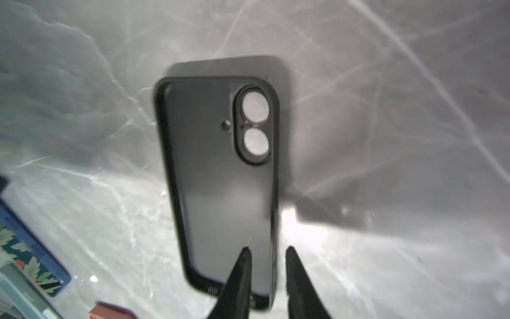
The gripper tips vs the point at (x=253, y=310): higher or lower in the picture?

higher

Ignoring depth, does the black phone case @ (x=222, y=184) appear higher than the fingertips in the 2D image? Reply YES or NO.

YES

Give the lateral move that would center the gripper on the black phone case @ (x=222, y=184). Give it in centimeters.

left: 2.8 centimetres

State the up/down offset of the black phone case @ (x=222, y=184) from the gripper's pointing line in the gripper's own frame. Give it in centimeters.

up: 1.7 centimetres

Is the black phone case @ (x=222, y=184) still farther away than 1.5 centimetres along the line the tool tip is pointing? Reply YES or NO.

YES

